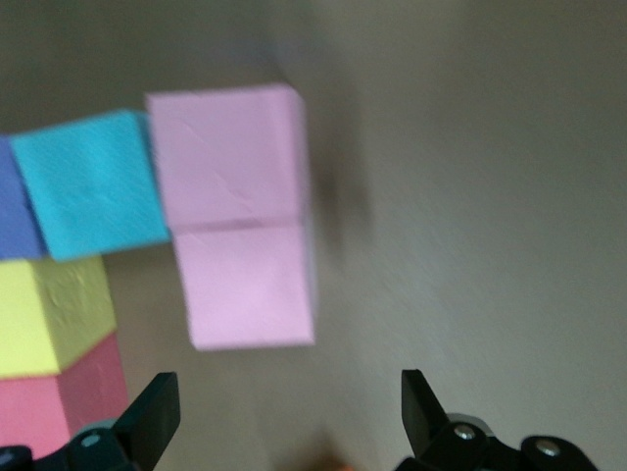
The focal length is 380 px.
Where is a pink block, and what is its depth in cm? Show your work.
Location: (231, 146)
Endpoints: (223, 91), (237, 220)
Size in pixels = sqrt((237 - 223)^2 + (220 - 91)^2) = 130 px
Real size: about 5.7 cm
Depth = focal length * real size / size in pixels = 380 * 5.7 / 130 = 16.7 cm
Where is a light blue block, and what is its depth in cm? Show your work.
Location: (88, 174)
Endpoints: (76, 122), (102, 252)
Size in pixels = sqrt((102 - 76)^2 + (252 - 122)^2) = 133 px
Real size: about 5.9 cm
Depth = focal length * real size / size in pixels = 380 * 5.9 / 133 = 16.9 cm
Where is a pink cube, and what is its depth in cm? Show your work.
Location: (247, 285)
Endpoints: (185, 293), (310, 283)
Size in pixels = sqrt((310 - 185)^2 + (293 - 283)^2) = 125 px
Real size: about 6.0 cm
Depth = focal length * real size / size in pixels = 380 * 6.0 / 125 = 18.2 cm
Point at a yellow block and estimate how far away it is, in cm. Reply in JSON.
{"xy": [55, 303], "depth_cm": 19.7}
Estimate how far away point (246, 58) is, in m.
0.217
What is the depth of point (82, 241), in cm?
17.7
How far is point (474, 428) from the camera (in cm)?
10.3
